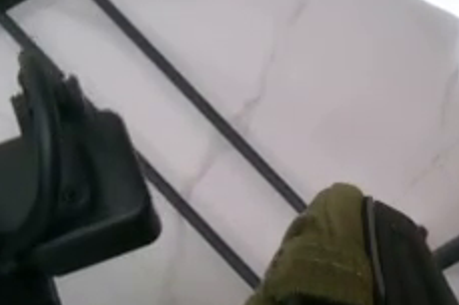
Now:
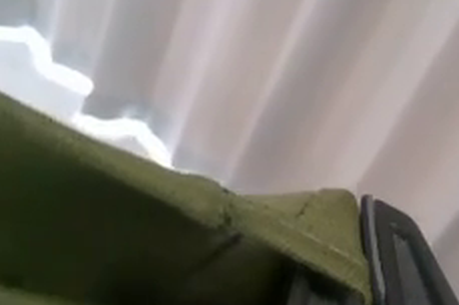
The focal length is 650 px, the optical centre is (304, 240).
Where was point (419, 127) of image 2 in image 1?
out of view
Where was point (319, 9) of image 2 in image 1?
out of view
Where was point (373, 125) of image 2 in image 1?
out of view
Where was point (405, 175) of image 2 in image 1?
out of view
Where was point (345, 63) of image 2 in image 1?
out of view
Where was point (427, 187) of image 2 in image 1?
out of view
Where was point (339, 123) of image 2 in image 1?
out of view
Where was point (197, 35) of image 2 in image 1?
out of view
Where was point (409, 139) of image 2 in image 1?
out of view
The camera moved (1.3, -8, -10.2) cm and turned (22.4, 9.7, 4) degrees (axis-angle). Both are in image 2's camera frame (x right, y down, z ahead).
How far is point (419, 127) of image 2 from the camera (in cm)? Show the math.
Same point in image 1: out of view, so can't triangulate
Estimated depth ≈ 120.2 cm
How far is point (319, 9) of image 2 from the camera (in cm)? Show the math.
Same point in image 1: out of view, so can't triangulate
Estimated depth ≈ 120.0 cm
